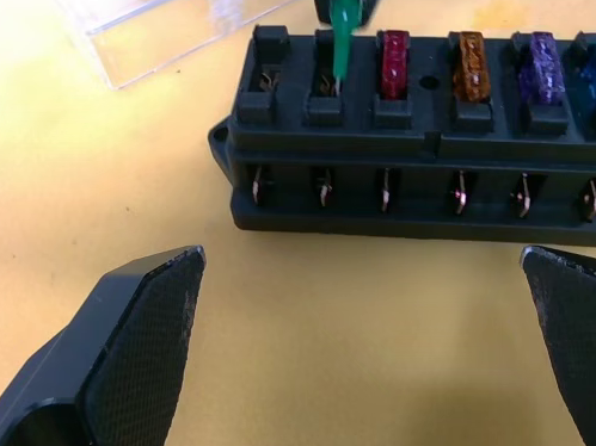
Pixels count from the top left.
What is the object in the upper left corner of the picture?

It is a clear, transparent plastic object with straight edges.

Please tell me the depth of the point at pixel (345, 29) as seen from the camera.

0.115m

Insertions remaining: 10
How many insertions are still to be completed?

10 insertions

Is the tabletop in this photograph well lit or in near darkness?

Well lit

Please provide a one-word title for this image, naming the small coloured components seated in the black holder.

Fuses

